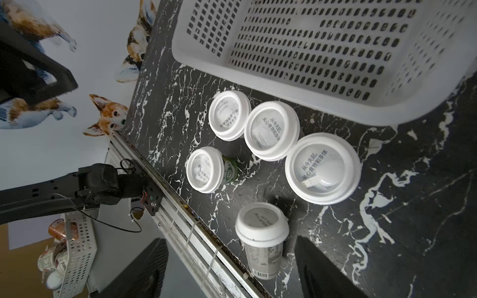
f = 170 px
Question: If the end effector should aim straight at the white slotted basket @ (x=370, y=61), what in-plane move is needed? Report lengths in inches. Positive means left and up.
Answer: (-7.0, +3.5)

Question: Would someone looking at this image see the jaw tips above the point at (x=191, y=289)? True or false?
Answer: True

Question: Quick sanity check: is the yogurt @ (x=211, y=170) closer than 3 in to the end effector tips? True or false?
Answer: False

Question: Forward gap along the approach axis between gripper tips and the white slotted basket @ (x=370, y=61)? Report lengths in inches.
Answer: 7.0

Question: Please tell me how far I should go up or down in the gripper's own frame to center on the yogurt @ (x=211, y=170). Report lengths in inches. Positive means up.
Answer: -2.0

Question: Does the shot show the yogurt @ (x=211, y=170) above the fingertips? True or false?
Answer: True

